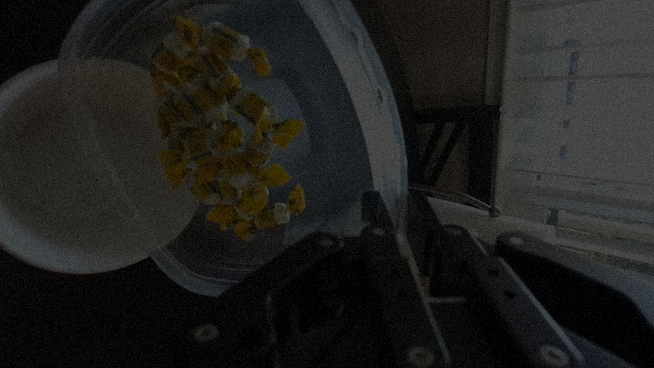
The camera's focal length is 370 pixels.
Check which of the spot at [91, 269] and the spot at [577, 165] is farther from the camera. Ranking the spot at [91, 269] and the spot at [577, 165] by depth, the farther comes out as the spot at [577, 165].
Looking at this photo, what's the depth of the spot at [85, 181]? Relative to the camera, the spot at [85, 181] sits at a depth of 33 cm.
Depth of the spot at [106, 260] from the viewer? The camera's distance to the spot at [106, 260] comes out to 31 cm.
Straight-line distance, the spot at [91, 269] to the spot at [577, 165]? The actual distance between the spot at [91, 269] and the spot at [577, 165] is close to 83 cm.
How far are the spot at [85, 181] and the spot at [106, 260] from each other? A straight line from the spot at [85, 181] to the spot at [106, 260] would be 7 cm long.
